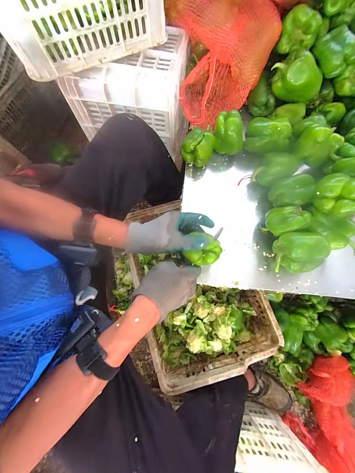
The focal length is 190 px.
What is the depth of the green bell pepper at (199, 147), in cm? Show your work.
Edge pixels: (206, 130), (189, 165)
Physical size ≈ 10.2 cm
Size in pixels = sqrt((206 - 189)^2 + (165 - 130)^2) = 39 px
Distance from the camera = focal length * physical size / size in pixels = 190 * 10.2 / 39 = 49.7 cm
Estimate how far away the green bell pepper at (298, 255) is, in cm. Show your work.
Edge pixels: (272, 251), (330, 251)
Physical size ≈ 12.7 cm
Size in pixels = 330 - 272 = 58 px
Distance from the camera = focal length * physical size / size in pixels = 190 * 12.7 / 58 = 41.6 cm
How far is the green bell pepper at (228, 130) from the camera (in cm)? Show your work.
Edge pixels: (229, 111), (230, 155)
Physical size ≈ 11.6 cm
Size in pixels = sqrt((230 - 229)^2 + (155 - 111)^2) = 44 px
Distance from the camera = focal length * physical size / size in pixels = 190 * 11.6 / 44 = 50.1 cm
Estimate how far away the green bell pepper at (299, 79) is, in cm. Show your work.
Edge pixels: (297, 49), (297, 102)
Physical size ≈ 13.6 cm
Size in pixels = 102 - 49 = 53 px
Distance from the camera = focal length * physical size / size in pixels = 190 * 13.6 / 53 = 48.8 cm
